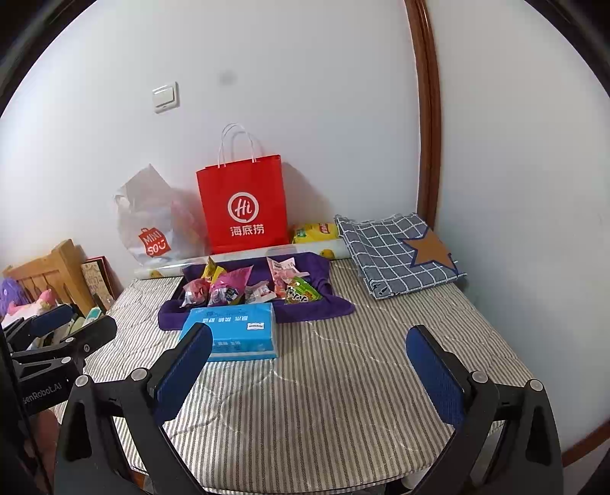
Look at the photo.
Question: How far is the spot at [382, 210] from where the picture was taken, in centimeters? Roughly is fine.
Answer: about 75 cm

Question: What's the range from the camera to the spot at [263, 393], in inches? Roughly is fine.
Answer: about 11 in

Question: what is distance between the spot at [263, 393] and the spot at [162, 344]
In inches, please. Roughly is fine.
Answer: about 9 in

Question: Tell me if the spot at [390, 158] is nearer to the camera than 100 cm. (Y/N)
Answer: Y

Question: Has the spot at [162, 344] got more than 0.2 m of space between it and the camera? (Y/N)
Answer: Y

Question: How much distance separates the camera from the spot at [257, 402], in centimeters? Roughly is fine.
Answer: about 28 cm

